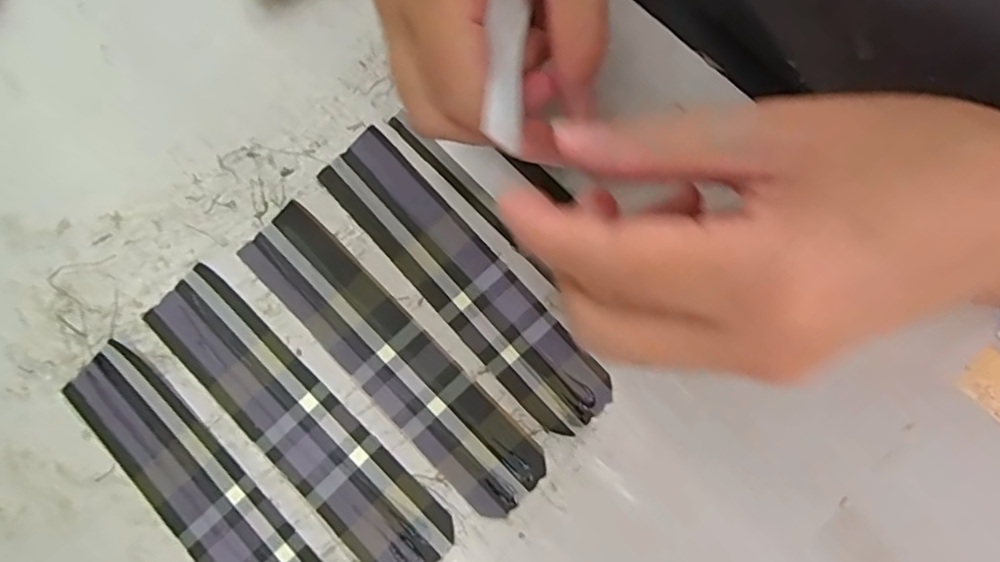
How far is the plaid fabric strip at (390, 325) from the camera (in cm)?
23.6
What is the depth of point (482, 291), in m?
0.238
